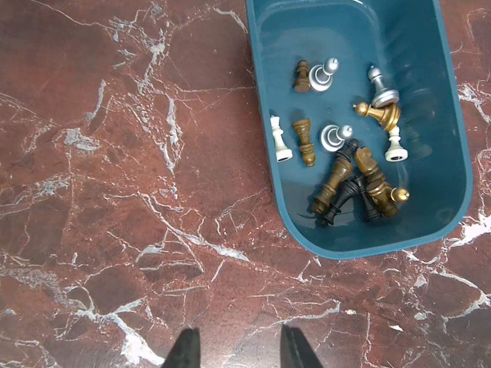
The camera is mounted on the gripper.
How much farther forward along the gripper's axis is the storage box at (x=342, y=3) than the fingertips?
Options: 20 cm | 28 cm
28 cm
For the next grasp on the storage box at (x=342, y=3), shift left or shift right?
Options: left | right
right
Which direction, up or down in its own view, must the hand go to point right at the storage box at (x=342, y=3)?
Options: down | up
up
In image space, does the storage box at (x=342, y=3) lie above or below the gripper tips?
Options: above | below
above
